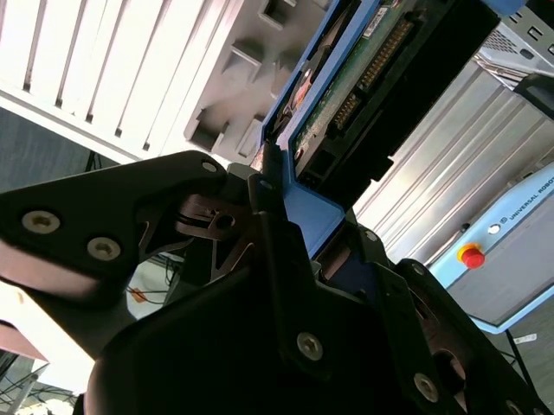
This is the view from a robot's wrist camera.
Pick the farther one: the red button at (471, 255) or the disk at (347, 87).
A. the red button
B. the disk
A

how wide the red button at (471, 255) is?
A. 0.5 in
B. 1.3 in
C. 2.2 in
D. 0.8 in
B

Quick check: how far is the disk at (347, 87) from the red button at (471, 255)?
A. 5.9 in
B. 3.4 in
C. 10.3 in
D. 18.1 in
D

